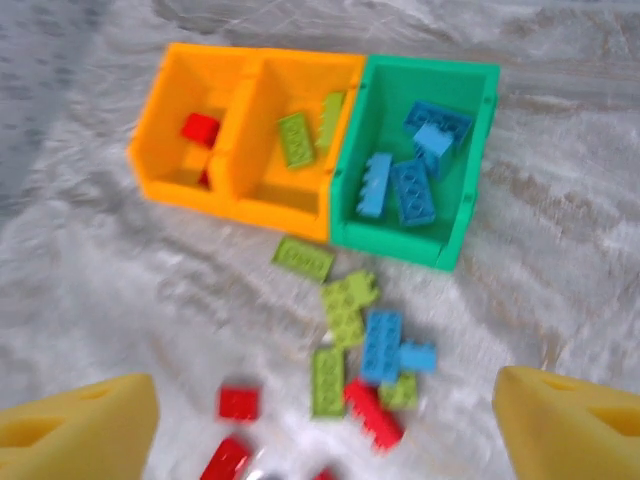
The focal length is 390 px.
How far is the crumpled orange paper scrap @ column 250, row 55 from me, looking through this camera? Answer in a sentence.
The camera can't see the crumpled orange paper scrap from here.

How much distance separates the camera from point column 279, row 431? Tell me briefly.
Depth: 39.3 cm.

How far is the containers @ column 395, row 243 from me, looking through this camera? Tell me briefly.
36.1 cm from the camera.

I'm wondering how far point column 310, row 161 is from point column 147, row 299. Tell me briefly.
25.8 cm

